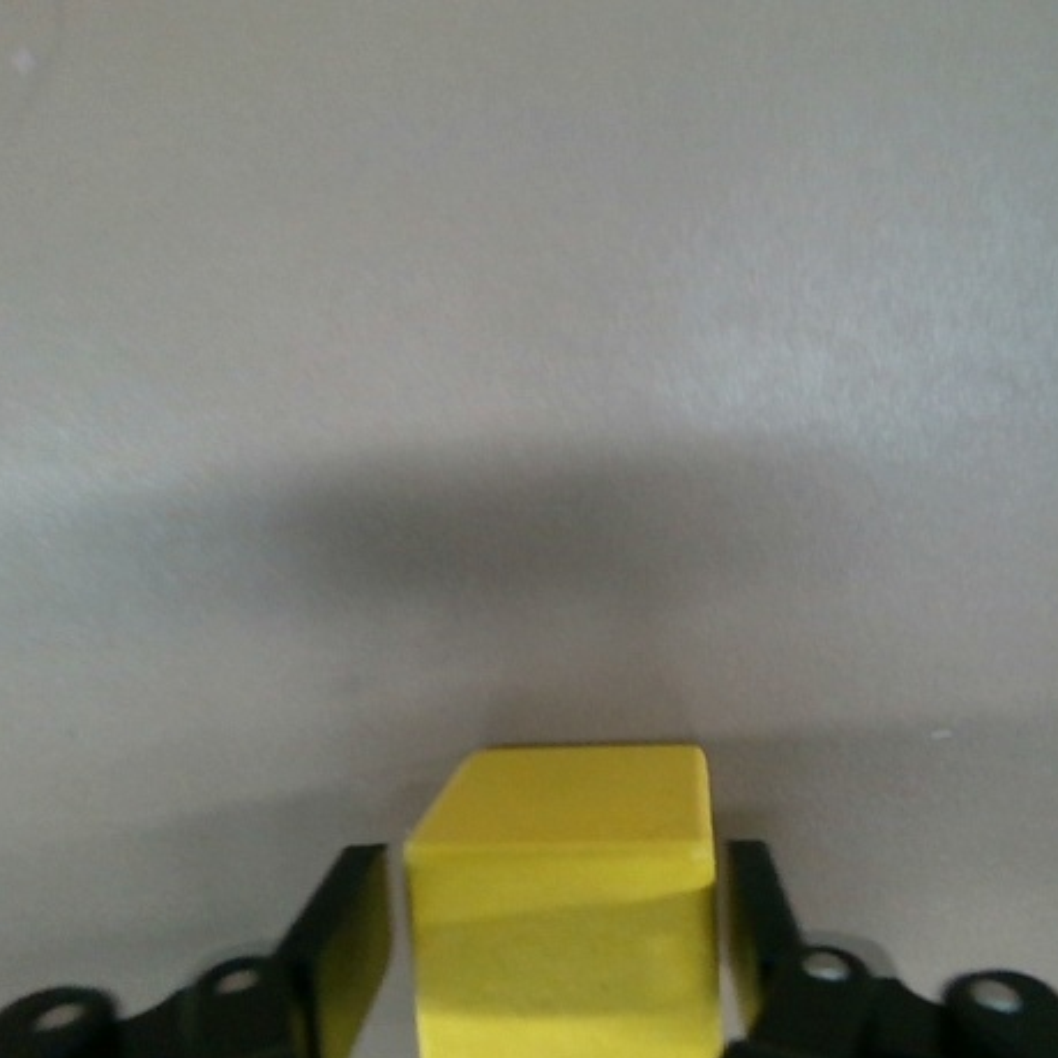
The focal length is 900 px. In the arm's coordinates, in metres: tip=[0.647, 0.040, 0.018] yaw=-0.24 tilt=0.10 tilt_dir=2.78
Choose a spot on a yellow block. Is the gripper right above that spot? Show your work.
Yellow block: pixel (558, 863)
Where the gripper would land: (555, 881)
Error right in the picture: about 0.005 m
Error up in the picture: about 0.016 m
Picture right, in the arm's axes = (cos(yaw), sin(yaw)) = (cos(-0.24), sin(-0.24)) = (0.971, -0.238)
Picture up, in the arm's axes = (-sin(yaw), cos(yaw)) = (0.238, 0.971)
Move = error right * picture right + error up * picture up = 0.005 * (0.971, -0.238) + 0.016 * (0.238, 0.971) = (0.009, 0.014) m
New position = tip + move = (0.647, 0.040) + (0.009, 0.014) = (0.656, 0.054) m
Length of the move = sqrt(0.009^2 + 0.014^2) = 0.017 m
Lined up (within 0.02 m)? 0.017 < 0.02, so yes
